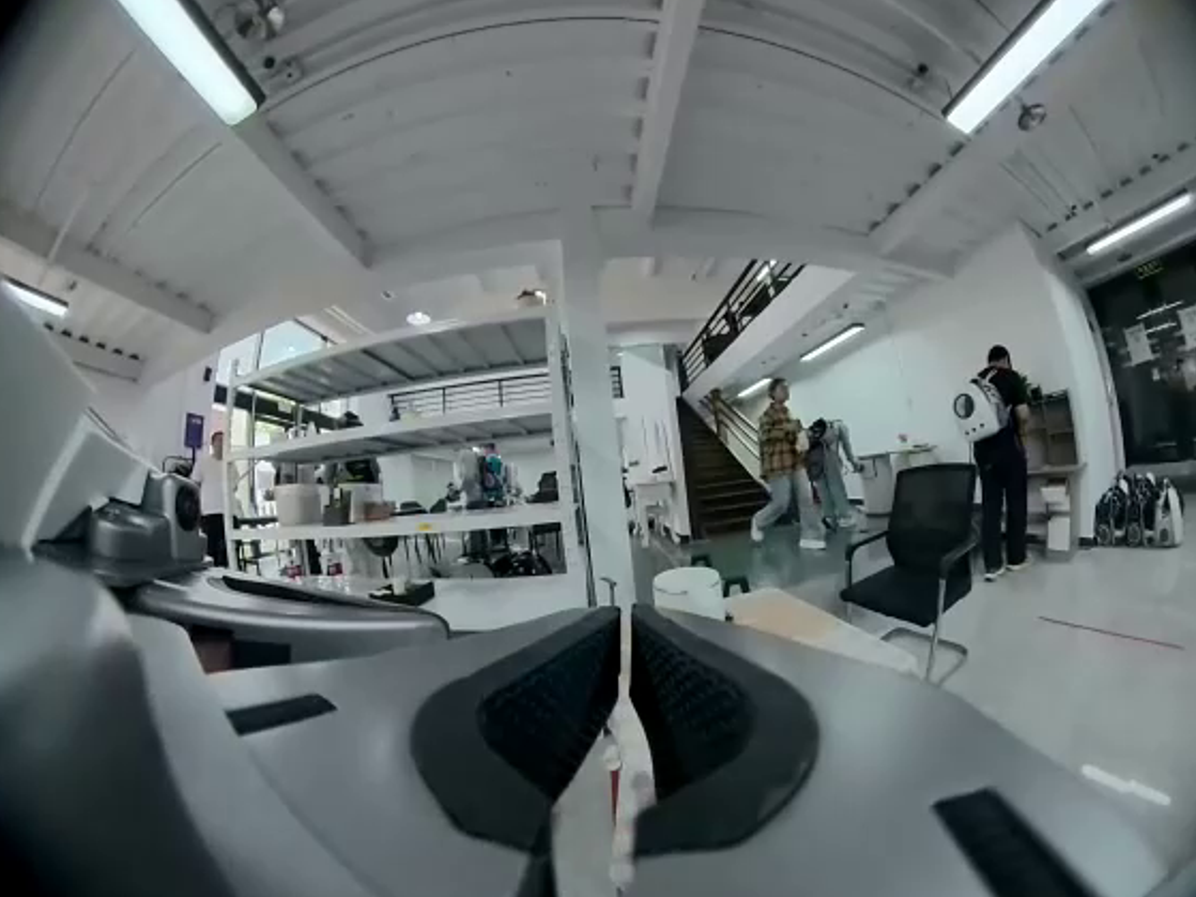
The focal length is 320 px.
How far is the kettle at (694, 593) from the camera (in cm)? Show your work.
True size ≈ 12.7 cm
Opposite edges: (653, 593), (722, 593)
Apparent size = 722 − 653 = 69 px
Distance from the camera = focal length × true size / apparent size = 320 × 12.7 / 69 = 58.9 cm
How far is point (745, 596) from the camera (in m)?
1.03
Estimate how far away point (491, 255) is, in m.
1.83
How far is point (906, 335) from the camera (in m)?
2.88
